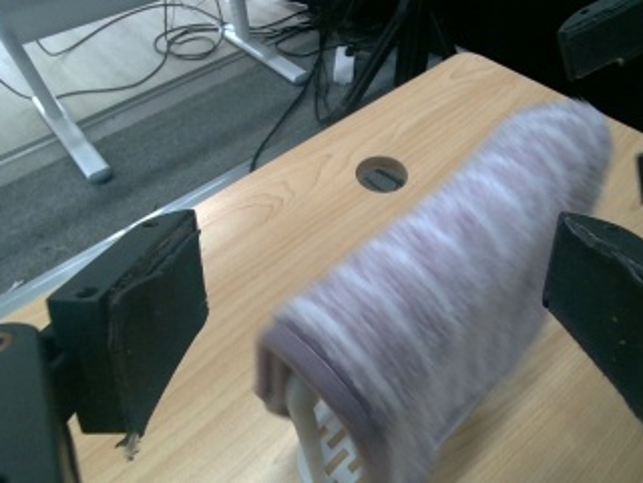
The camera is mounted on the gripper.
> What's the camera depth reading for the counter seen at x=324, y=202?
approx. 39.4 cm
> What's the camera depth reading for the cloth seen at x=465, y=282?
approx. 11.8 cm
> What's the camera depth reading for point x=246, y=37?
approx. 175.6 cm
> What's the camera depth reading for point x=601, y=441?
approx. 26.2 cm
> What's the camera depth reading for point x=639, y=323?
approx. 6.9 cm
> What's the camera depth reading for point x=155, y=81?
approx. 165.7 cm
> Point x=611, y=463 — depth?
approx. 25.4 cm
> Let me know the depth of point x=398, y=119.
approx. 46.2 cm
